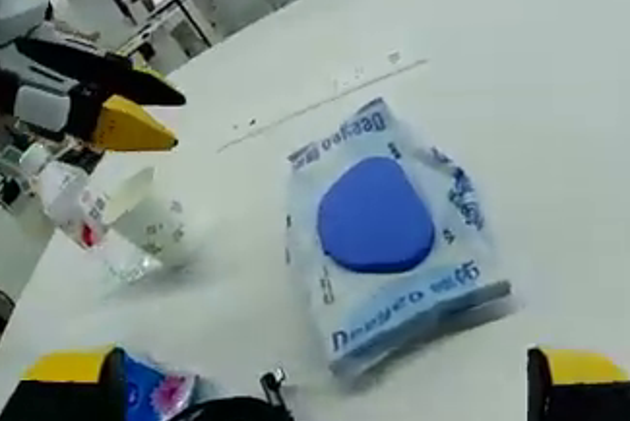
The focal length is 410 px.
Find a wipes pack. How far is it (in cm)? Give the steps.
Location: (388, 239)
Edges: (295, 274), (470, 183)
Size in the image = sqrt((470 - 295)**2 + (274 - 183)**2) = 197 px
Physical size ~ 13.6 cm
Depth = focal length * physical size / size in the image = 410 * 13.6 / 197 = 28.3 cm
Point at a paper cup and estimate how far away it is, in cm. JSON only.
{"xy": [138, 212], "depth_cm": 35.3}
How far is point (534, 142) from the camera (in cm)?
28.0
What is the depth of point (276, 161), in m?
0.44
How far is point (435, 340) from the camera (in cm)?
21.2
